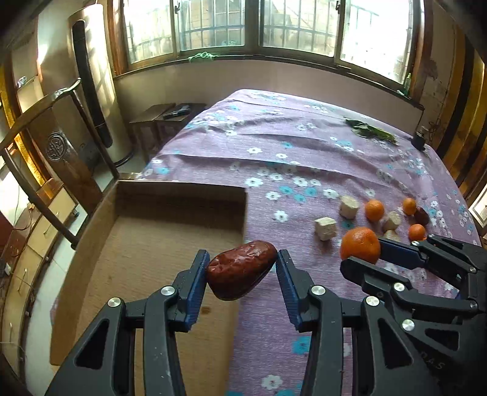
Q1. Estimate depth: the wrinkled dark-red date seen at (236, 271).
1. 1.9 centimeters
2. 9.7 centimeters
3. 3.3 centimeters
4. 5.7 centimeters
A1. 2. 9.7 centimeters

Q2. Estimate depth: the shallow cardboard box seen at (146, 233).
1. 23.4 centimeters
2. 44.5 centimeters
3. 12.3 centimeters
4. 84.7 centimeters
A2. 1. 23.4 centimeters

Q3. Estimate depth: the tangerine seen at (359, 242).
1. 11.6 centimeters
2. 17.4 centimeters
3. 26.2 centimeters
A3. 1. 11.6 centimeters

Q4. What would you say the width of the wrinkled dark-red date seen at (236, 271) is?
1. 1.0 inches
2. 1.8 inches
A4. 1. 1.0 inches

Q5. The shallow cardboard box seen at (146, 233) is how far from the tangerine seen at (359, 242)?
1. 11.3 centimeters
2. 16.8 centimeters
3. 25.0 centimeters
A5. 3. 25.0 centimeters

